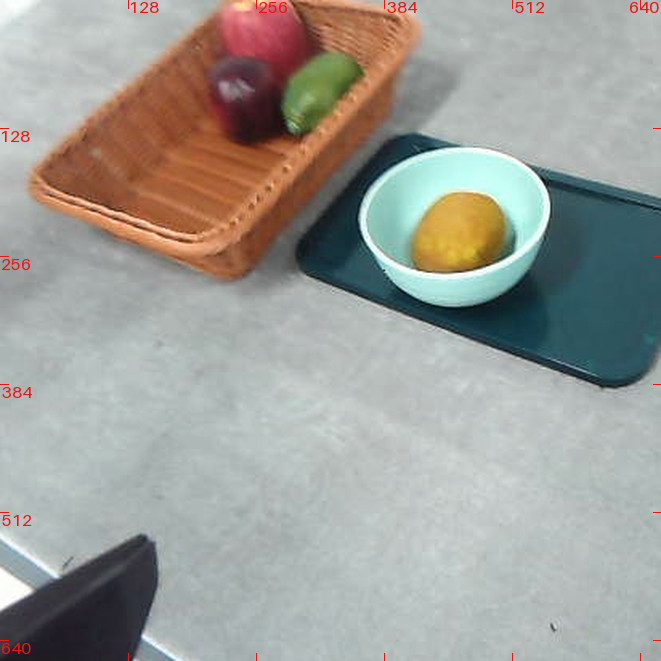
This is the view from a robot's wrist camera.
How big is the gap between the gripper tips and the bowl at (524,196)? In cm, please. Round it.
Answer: 38 cm.
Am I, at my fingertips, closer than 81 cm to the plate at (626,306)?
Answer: Yes.
